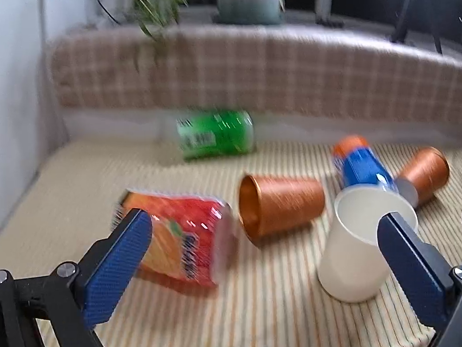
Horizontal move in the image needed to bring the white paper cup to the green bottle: left.
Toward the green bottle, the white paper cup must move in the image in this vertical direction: up.
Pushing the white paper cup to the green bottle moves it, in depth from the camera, farther
